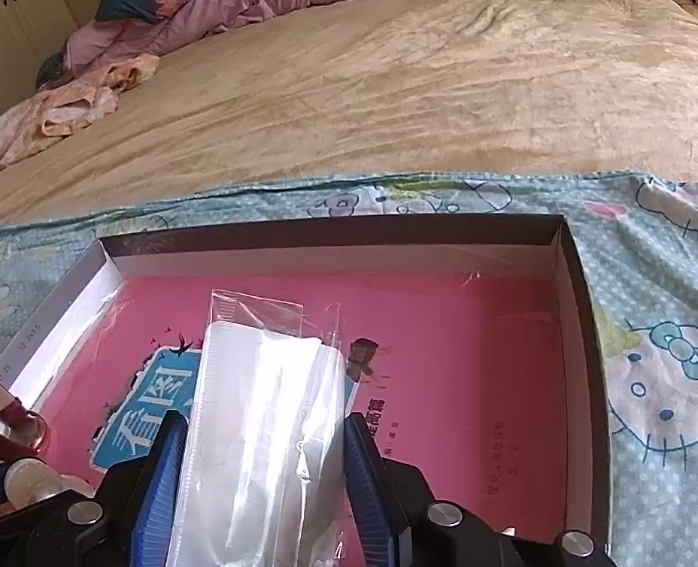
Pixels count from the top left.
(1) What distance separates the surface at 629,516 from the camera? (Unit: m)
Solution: Around 0.132 meters
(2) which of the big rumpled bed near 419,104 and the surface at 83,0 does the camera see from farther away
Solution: The surface at 83,0
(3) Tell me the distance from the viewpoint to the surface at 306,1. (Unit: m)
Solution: Around 1.143 meters
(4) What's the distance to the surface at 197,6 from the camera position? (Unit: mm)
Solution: Around 1136 millimeters
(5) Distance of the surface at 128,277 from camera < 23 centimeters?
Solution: No
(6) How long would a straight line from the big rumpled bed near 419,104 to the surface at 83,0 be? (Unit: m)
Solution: Around 2.713 meters
